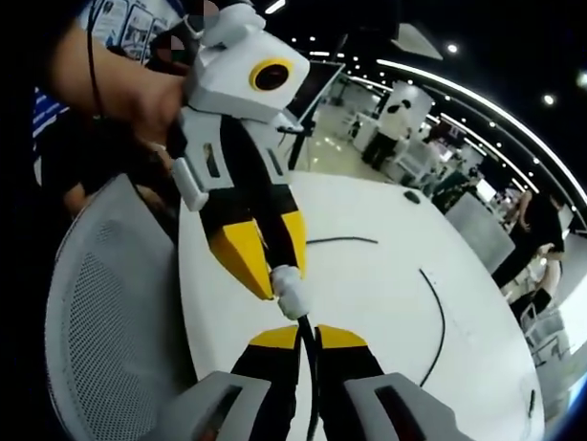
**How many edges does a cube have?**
Twelve edges

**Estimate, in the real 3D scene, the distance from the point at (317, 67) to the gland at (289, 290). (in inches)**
Close to 27.6in.

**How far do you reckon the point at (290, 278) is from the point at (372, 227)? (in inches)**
About 19.9in, straight-line.

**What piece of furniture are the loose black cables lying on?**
The loose black cables are lying on a white table.

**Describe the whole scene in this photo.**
A white and grey gripper with yellow-tipped jaws holds a pale fitting on a black cable above a white table, while another pair of yellow-tipped jaws at the bottom is around the cable. More dark cables lie on the table, and a grey mesh-backed chair is at the left. Behind it is a large room with a dark ceiling, bright strip lights and several people.

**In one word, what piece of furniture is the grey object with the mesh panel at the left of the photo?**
Chair

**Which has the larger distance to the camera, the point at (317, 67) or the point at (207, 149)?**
The point at (317, 67) is further away.

